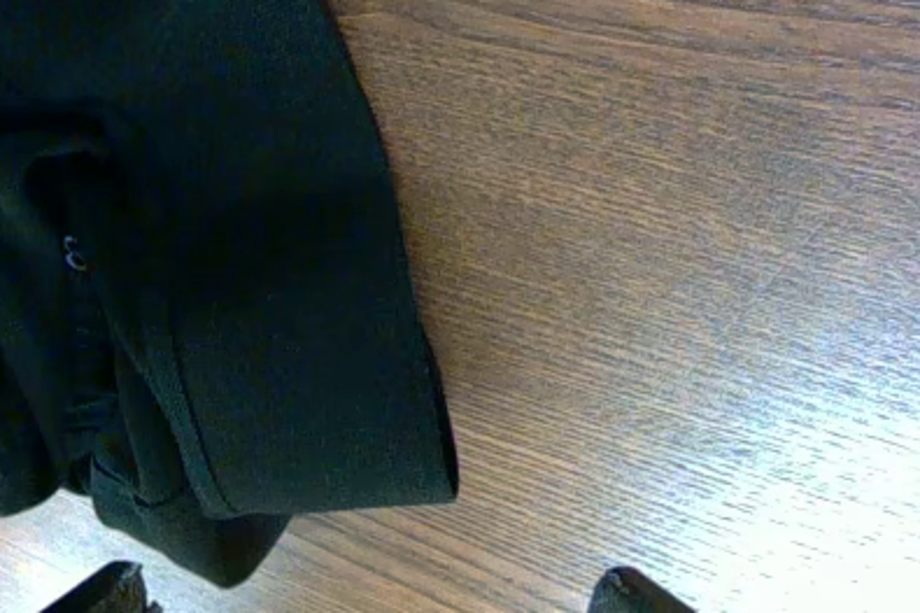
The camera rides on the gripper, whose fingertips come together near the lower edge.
[request] Is the gripper lined up with the black fabric @ x=45, y=143 to within 4.3 centimetres? Format: JSON
[reply] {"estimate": false}
[request] How much farther forward along the approach axis is the black fabric @ x=45, y=143 than the fingertips? Use centimeters. Format: JSON
[reply] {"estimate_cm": 12.2}
